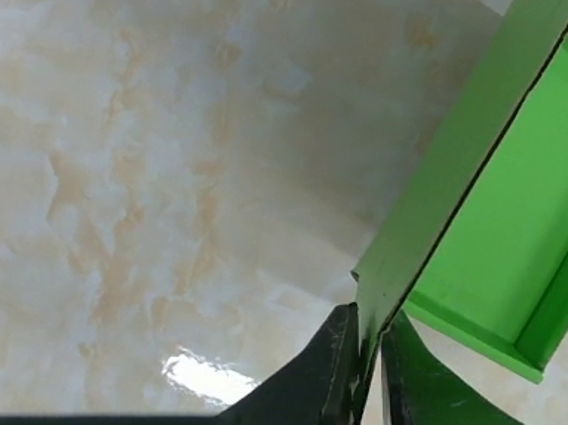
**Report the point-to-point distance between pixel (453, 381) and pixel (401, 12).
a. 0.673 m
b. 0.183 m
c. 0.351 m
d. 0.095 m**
b.

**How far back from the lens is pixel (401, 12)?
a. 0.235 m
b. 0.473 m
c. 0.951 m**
a.

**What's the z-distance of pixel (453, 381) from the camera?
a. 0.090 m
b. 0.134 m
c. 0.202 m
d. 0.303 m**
a.

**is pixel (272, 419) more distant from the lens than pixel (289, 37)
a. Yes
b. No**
b.

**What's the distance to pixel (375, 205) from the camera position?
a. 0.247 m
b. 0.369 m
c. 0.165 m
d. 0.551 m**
a.

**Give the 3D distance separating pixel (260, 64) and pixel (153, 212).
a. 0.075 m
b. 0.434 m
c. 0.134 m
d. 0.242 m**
a.

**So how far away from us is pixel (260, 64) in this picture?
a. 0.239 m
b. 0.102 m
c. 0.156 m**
a.

